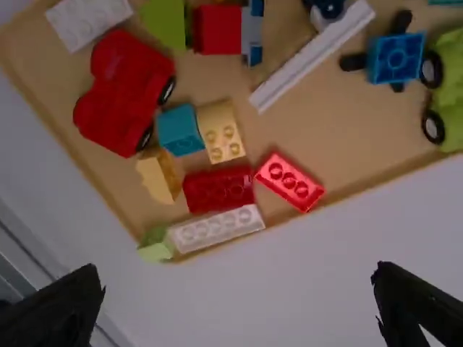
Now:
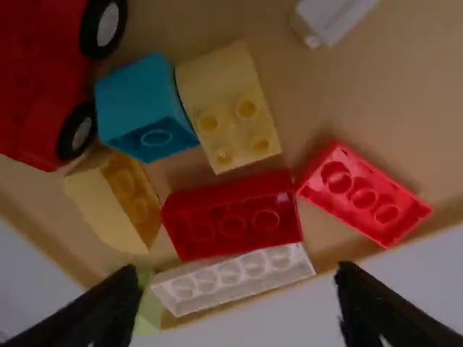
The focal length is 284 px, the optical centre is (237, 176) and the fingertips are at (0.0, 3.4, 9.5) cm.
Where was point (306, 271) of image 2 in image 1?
[259, 226]
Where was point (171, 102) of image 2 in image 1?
[194, 128]
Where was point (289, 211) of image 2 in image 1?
[249, 186]
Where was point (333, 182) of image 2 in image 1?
[273, 173]
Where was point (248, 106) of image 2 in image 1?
[230, 132]
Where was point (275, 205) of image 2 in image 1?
[241, 182]
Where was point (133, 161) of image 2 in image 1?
[169, 156]
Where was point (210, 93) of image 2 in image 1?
[212, 124]
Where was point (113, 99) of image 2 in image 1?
[166, 125]
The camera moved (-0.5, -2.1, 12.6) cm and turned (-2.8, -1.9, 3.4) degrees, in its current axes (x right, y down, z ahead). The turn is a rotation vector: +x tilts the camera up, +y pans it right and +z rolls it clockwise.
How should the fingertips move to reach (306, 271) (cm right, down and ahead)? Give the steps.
Match in image 1: (259, 226)
Lens distortion: small
Without the rotation = (259, 226) rotated by (2.8, 1.9, -3.4) degrees = (271, 210)
Shift in y = 210 - 271 = -61 px
Pixels from centre = 210 - 176 = 34 px
Depth = (focal length * move down - pixels from centre * move ahead) / shift = (284 * (-2.1) - 34 * 12.6) / (-61) = (-596.4 - 428.4) / (-61) = -1024.8 / (-61) = 16.8 cm
Right of the camera = (x - centre x) * depth / focal length = (306 - 237) * 16.8 / 284 = 4.1 cm
Down from the camera = (y - centre y) * depth / focal length = (271 - 176) * 16.8 / 284 = 5.6 cm
Offset = (right, down, depth) - fingertips = (4.1, 5.6, 16.8) - (0.0, 3.4, 9.5) = (4.1, 2.2, 7.3) cm
Would closing now pinch that exact spot? no
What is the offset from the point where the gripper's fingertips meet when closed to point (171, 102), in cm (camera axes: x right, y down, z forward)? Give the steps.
Match in image 1: (194, 128)
Lens distortion: small
Without the rotation = (194, 128) rotated by (2.8, 1.9, -3.4) degrees = (200, 116)
Shift in x = 200 - 171 = 29 px
Pixels from centre = 200 - 237 = -37 px
Depth = (focal length * move right - pixels from centre * move ahead) / shift = (284 * (-0.5) - (-37) * 12.6) / 29 = (-142 - (-466.2)) / 29 = 324.2 / 29 = 11.2 cm
Right of the camera = (x - centre x) * depth / focal length = (171 - 237) * 11.2 / 284 = -2.6 cm
Down from the camera = (y - centre y) * depth / focal length = (102 - 176) * 11.2 / 284 = -2.9 cm
Offset = (right, down, depth) - fingertips = (-2.6, -2.9, 11.2) - (0.0, 3.4, 9.5) = (-2.6, -6.3, 1.7) cm
Would closing now pinch that exact spot? no
